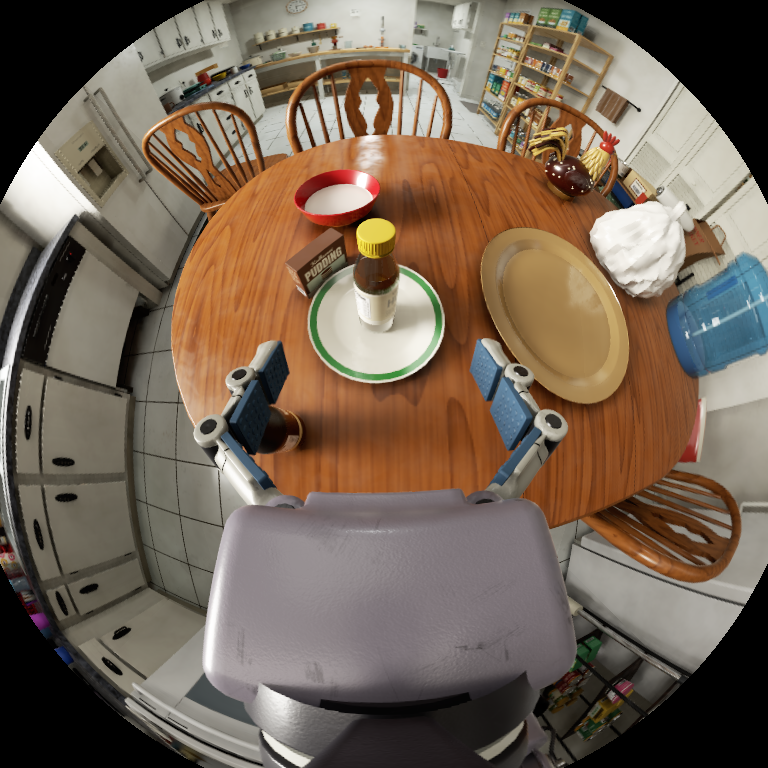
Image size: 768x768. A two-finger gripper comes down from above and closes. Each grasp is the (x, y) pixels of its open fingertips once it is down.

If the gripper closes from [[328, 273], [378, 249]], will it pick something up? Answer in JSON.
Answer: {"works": false, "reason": "finger_hits_object"}

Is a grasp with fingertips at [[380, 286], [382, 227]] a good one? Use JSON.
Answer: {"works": true}

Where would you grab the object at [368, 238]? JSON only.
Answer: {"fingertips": [[348, 254], [405, 254]]}

